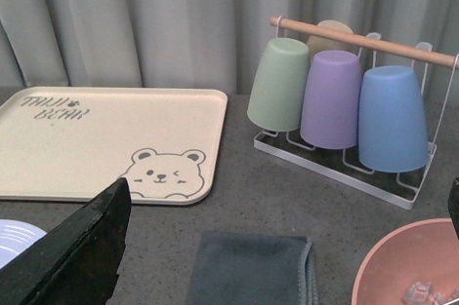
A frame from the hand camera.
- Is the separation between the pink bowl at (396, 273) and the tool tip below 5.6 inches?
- nope
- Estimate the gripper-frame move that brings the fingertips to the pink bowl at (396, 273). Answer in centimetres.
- It's 11.5 centimetres right, 21.9 centimetres down and 13.3 centimetres forward.
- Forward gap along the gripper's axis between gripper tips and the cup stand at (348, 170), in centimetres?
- 32.7 centimetres in the pointing direction.
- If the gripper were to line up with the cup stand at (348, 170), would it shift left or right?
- Right, that's it.
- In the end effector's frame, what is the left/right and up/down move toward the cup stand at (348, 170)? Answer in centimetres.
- To center the cup stand at (348, 170) on the tool axis, the gripper moves 12.1 centimetres right and 26.9 centimetres down.
